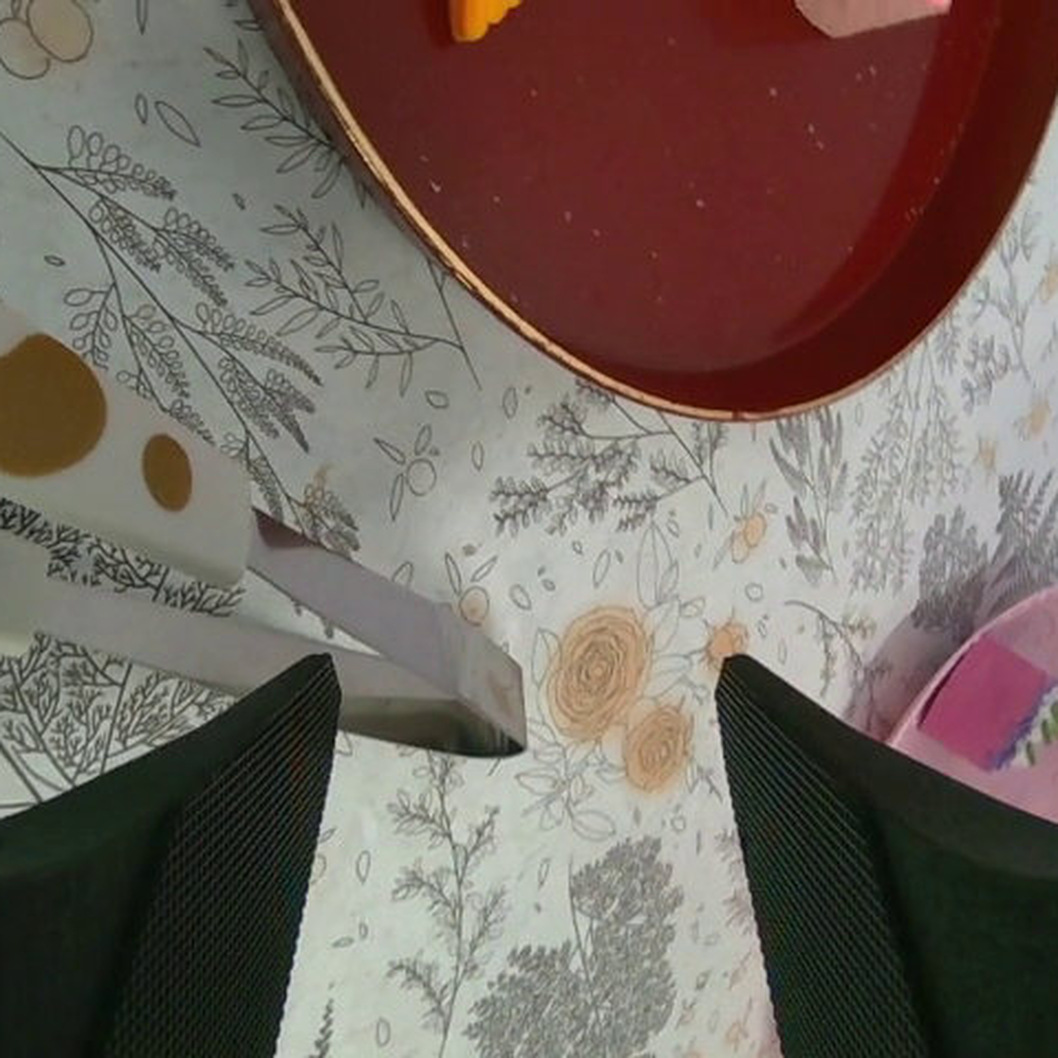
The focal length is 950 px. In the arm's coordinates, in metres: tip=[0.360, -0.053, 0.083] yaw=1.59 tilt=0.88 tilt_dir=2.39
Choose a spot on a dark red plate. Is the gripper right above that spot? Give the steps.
Dark red plate: pixel (710, 186)
Spot straight below the gripper: (323, 558)
Gap right in the picture ≈ 0.116 m
Gap up in the picture ≈ 0.080 m
Picture right, in the arm's axes = (cos(yaw), sin(yaw)) = (cos(1.59), sin(1.59)) = (-0.019, 1.000)
Picture up, in the arm's axes = (-sin(yaw), cos(yaw)) = (-1.000, -0.019)
Move = gap right × picture right + gap up × picture up = 0.116 × (-0.019, 1.000) + 0.080 × (-1.000, -0.019) = (-0.082, 0.114) m
Goal = tip + move = (0.360, -0.053) + (-0.082, 0.114) = (0.278, 0.061) m
Distance to move = √((-0.082)² + 0.114²) = 0.140 m
Lined up (within 0.02 m)? 0.140 ≥ 0.02, so no
